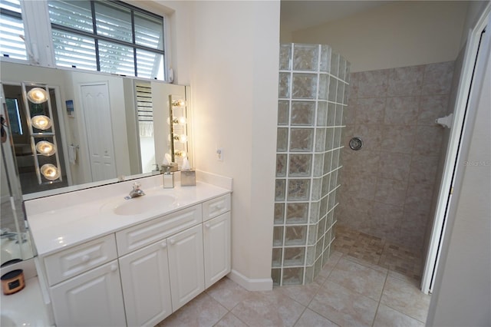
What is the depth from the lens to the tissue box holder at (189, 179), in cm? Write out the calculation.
Edge pixels: (188, 169), (188, 186)
True span across the view ≈ 14.5 cm
Span in the image = 186 - 169 = 17 px
Focal length ≈ 220 px
Distance from the camera = focal length · true span / span in the image = 220 · 14.5 / 17 = 187.6 cm
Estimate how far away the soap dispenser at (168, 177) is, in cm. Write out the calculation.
Edge pixels: (168, 165), (168, 188)
True span across the view ≈ 20.2 cm
Span in the image = 188 - 165 = 23 px
Distance from the camera = focal length · true span / span in the image = 220 · 20.2 / 23 = 193.2 cm
